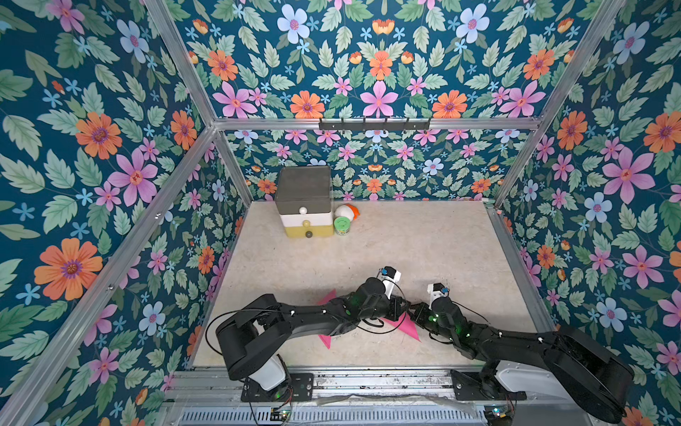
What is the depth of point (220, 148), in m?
1.01
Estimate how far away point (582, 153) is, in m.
0.80
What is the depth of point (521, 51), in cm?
78.3
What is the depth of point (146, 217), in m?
0.65
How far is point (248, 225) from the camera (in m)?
1.15
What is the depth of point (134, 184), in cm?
65.3
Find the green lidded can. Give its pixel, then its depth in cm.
(342, 225), 107.0 cm
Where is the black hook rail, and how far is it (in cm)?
(343, 126), 92.5 cm
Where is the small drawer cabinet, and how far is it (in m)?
(304, 204), 0.932 m
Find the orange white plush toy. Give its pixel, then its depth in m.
(345, 209), 1.121 m
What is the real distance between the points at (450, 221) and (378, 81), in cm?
65.0
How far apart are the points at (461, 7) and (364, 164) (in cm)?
58.3
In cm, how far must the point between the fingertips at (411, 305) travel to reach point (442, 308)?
14.1
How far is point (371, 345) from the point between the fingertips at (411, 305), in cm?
18.3
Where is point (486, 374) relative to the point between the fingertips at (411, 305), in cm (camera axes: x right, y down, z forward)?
15.8, 12.6, -15.0
